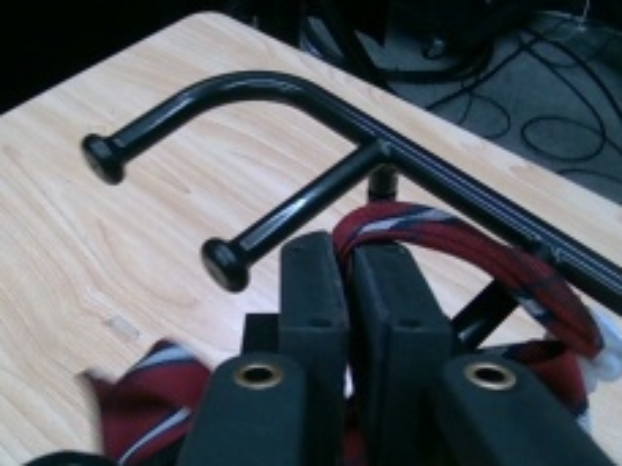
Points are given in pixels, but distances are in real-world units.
range the spot at x=167, y=216 to the spot at x=276, y=55: 0.20 m
nearer to lens (the spot at x=606, y=216 / the spot at x=4, y=352): the spot at x=4, y=352
the spot at x=61, y=325 vs the spot at x=276, y=55 closest: the spot at x=61, y=325
the spot at x=167, y=216 depth (from camera): 0.39 m
the spot at x=151, y=80 depth estimate: 0.49 m
the spot at x=4, y=352 to the spot at x=151, y=80 dist: 0.26 m
depth reading for the spot at x=437, y=132: 0.44 m
Distance (the spot at x=61, y=325, the spot at x=606, y=216): 0.34 m
